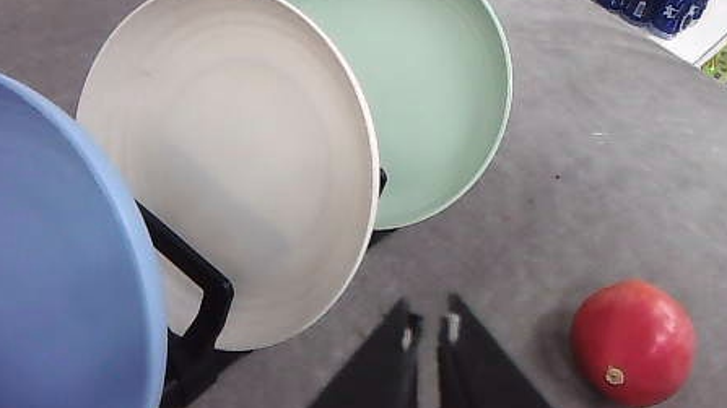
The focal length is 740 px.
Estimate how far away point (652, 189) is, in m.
0.718
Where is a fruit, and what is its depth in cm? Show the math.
Pixel: (631, 335)
Endpoints: (595, 385), (672, 300)
Size in the image = sqrt((672 - 595)**2 + (385 - 300)**2) = 115 px
True size ~ 7.8 cm
Depth = focal length * true size / size in the image = 740 * 7.8 / 115 = 50.2 cm
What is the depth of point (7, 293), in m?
0.338
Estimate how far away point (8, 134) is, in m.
0.318
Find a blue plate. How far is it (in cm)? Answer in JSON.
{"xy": [25, 303], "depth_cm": 33.4}
